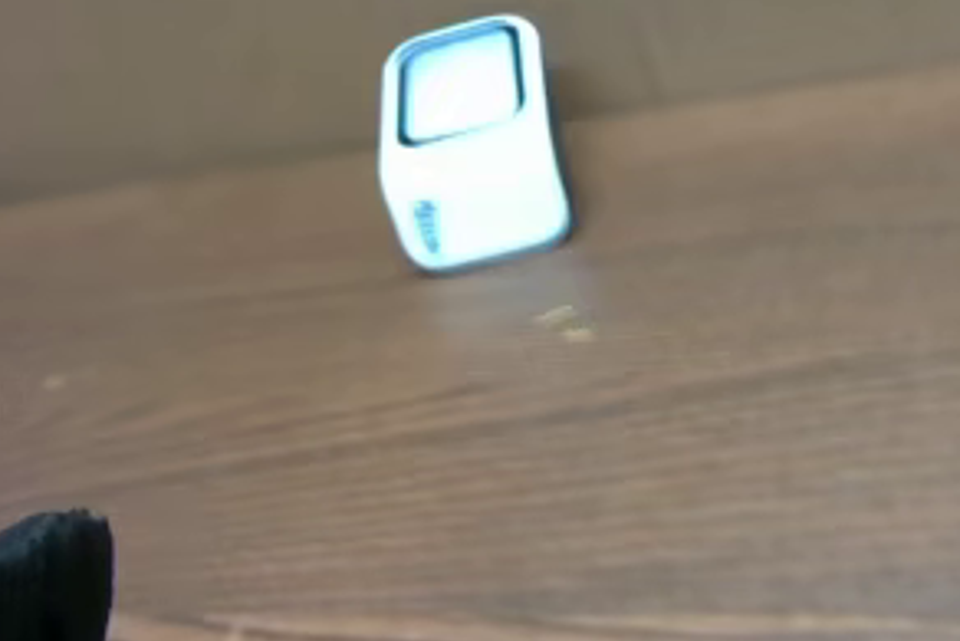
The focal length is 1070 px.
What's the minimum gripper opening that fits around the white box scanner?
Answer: 9.2 cm
